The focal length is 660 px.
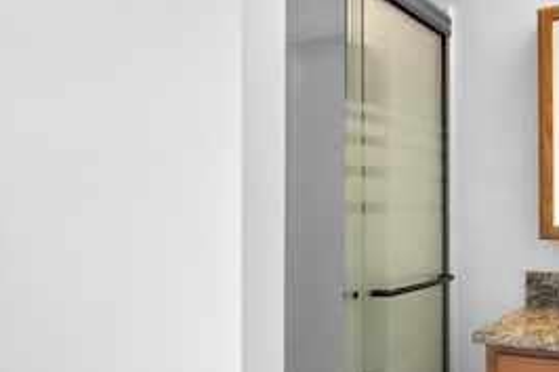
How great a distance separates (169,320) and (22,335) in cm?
46

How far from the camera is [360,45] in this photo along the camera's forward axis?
5.84ft

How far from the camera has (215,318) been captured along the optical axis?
1.14m

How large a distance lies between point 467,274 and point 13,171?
5.05 feet

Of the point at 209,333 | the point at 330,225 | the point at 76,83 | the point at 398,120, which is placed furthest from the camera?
the point at 398,120

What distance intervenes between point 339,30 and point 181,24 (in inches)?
23.8

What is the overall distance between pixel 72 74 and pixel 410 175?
109 cm

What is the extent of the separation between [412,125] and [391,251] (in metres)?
0.44

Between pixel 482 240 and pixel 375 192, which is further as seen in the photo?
pixel 482 240

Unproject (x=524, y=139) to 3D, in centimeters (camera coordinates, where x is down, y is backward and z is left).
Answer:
(-16, -222, -85)

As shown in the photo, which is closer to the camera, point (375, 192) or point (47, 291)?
point (47, 291)

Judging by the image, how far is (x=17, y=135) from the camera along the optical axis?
4.95 feet

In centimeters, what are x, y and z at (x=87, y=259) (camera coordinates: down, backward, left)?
(15, -135, 38)

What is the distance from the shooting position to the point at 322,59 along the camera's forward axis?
166cm

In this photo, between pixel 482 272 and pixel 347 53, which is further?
pixel 482 272

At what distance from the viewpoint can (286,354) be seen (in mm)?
1530

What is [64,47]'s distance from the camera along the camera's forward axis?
1.41 m

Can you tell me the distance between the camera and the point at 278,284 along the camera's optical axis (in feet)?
3.97

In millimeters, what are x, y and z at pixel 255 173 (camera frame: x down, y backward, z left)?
(-21, -1149, 39)

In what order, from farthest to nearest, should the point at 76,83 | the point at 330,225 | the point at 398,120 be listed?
1. the point at 398,120
2. the point at 330,225
3. the point at 76,83

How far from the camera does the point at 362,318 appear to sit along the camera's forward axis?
1762mm

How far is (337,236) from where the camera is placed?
1.67 m

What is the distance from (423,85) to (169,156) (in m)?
1.22
